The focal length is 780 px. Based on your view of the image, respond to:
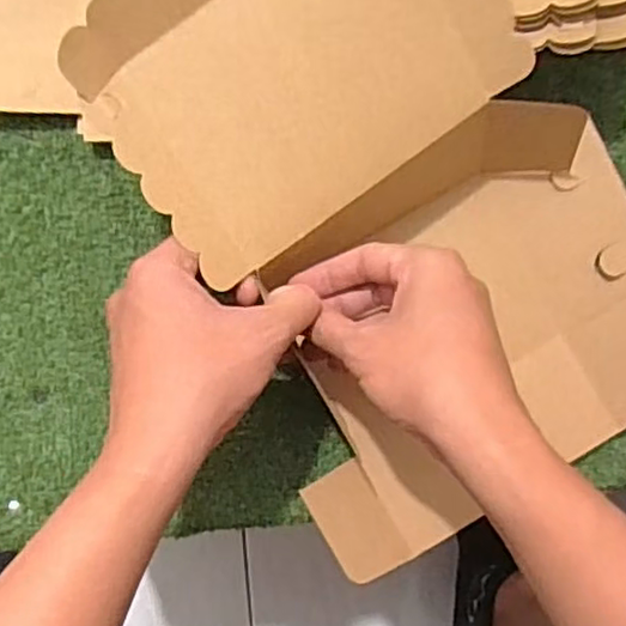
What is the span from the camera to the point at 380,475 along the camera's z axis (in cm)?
49.4

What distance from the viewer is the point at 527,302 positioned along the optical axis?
52.8cm

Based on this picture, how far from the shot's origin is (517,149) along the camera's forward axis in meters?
0.489

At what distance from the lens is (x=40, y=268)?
501mm

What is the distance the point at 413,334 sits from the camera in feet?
1.209

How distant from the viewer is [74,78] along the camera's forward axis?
395 mm

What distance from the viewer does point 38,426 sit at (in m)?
0.489

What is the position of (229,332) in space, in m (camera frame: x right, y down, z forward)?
(-0.041, 0.011, 0.378)

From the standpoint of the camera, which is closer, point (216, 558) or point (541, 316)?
point (541, 316)

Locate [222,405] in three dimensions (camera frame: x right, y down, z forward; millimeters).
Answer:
(-43, 45, 364)

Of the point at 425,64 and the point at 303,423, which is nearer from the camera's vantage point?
the point at 425,64

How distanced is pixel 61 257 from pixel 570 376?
1.124 ft

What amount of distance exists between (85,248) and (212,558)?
513 millimetres

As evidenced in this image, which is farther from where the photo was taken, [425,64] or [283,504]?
[283,504]

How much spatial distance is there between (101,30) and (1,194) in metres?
0.156

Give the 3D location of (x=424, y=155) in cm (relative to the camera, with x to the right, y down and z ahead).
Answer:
(6.3, -8.7, 46.0)

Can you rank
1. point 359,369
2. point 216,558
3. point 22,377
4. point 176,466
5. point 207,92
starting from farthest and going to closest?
point 216,558 > point 22,377 > point 207,92 > point 359,369 > point 176,466

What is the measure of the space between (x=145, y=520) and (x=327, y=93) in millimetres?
246

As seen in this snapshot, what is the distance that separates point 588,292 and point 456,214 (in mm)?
101

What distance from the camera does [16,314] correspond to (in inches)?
19.55

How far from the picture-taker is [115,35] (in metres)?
0.400

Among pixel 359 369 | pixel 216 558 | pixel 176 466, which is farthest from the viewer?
pixel 216 558

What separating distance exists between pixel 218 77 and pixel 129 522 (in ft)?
0.768
